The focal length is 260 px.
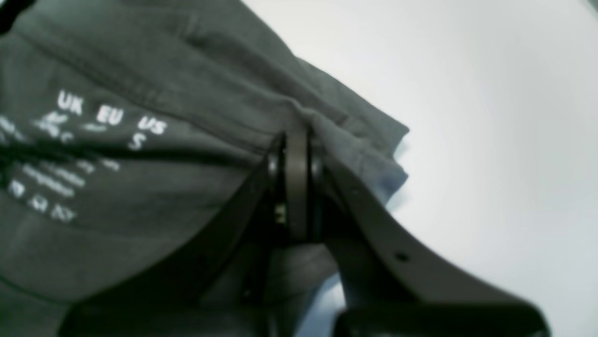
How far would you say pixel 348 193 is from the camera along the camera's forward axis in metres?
0.080

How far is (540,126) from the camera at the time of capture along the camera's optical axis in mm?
189

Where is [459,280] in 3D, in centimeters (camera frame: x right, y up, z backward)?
(3.3, -2.3, -5.2)

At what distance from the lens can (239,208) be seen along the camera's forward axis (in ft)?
0.245

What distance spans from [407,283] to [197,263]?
0.145 feet

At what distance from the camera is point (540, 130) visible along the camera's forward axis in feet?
0.617

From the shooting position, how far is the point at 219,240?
0.063 meters

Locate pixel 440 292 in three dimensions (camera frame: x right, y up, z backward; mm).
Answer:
(27, -24, -49)

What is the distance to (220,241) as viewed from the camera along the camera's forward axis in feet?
0.207

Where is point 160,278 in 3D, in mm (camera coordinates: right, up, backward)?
(-28, -23, -52)

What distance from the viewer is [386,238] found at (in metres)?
0.063

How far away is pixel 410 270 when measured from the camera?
0.054 meters

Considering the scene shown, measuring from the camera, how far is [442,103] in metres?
0.186
